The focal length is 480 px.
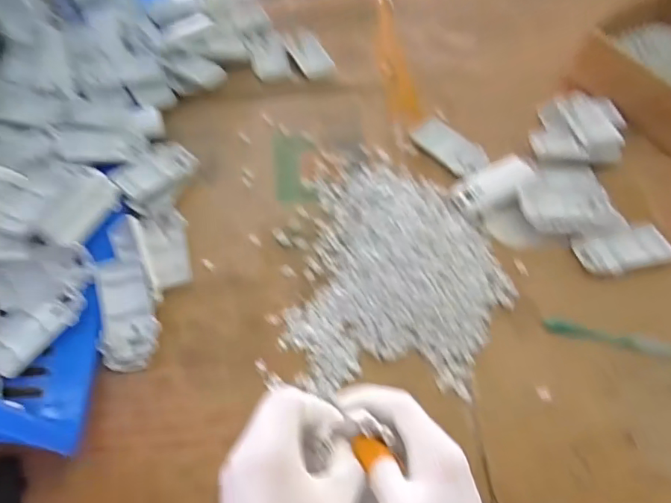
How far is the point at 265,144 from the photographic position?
23.53 inches

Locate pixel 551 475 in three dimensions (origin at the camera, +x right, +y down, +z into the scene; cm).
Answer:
(18.7, 19.5, 43.9)

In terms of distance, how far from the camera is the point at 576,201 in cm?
55.4

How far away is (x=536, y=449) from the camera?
0.45 metres

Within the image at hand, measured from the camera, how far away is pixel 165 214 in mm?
532

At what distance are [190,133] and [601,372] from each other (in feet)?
1.69

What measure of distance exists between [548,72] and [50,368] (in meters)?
0.69

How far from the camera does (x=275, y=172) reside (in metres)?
0.58

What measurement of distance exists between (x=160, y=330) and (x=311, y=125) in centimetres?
31.5

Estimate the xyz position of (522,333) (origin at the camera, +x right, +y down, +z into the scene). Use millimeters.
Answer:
(183, 82, 497)

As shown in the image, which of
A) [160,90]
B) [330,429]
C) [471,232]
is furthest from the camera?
[160,90]

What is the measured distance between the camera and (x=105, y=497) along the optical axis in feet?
1.35

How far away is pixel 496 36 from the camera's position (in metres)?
0.73

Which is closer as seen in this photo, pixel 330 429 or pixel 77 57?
pixel 330 429

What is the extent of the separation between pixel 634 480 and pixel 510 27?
23.59 inches

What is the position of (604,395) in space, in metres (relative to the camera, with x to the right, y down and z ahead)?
(0.248, 0.134, 0.471)

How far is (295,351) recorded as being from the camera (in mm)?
475

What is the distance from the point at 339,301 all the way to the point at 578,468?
25.7 cm

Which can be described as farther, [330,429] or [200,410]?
[200,410]

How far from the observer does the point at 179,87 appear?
613mm

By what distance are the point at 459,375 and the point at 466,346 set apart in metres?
0.03

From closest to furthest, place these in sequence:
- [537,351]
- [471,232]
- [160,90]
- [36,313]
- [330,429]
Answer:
1. [330,429]
2. [36,313]
3. [537,351]
4. [471,232]
5. [160,90]

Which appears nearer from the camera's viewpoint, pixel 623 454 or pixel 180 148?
pixel 623 454
